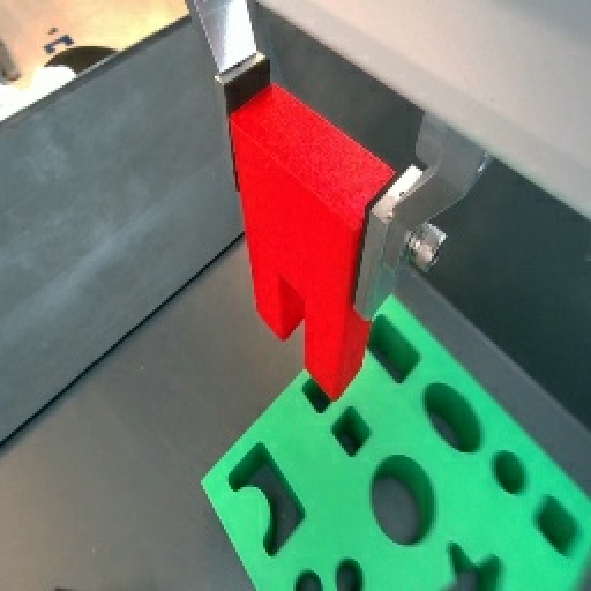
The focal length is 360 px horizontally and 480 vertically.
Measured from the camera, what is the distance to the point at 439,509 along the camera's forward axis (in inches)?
11.20

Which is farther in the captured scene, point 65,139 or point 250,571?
point 65,139

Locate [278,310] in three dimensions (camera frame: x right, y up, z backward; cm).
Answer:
(-0.6, -0.6, -18.8)

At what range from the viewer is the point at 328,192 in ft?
0.386

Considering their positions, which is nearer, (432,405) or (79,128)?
(432,405)

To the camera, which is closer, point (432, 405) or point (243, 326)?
point (432, 405)

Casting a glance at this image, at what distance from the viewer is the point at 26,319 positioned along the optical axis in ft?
1.246

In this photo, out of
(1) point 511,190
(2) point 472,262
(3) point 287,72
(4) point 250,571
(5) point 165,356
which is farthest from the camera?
(3) point 287,72

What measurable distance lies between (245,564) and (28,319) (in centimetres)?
29.9

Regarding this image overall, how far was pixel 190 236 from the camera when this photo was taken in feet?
1.484

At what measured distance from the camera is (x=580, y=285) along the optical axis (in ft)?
1.032

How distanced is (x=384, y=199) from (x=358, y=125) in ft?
1.170

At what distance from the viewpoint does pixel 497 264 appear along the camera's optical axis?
0.363 metres

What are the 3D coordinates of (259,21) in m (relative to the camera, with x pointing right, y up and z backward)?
(-0.040, 0.283, -0.493)

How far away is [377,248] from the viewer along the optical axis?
0.114 meters

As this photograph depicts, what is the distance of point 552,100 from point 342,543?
27.6 cm

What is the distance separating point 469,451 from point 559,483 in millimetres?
67

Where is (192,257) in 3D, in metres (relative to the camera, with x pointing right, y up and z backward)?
(-0.121, 0.036, -0.453)

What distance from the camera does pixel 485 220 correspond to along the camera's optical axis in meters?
0.356

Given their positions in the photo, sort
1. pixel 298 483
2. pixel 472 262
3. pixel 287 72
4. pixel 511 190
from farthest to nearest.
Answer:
1. pixel 287 72
2. pixel 472 262
3. pixel 511 190
4. pixel 298 483

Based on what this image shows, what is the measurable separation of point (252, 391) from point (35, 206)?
0.910ft

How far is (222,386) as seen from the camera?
15.46 inches

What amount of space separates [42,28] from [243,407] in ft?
8.650
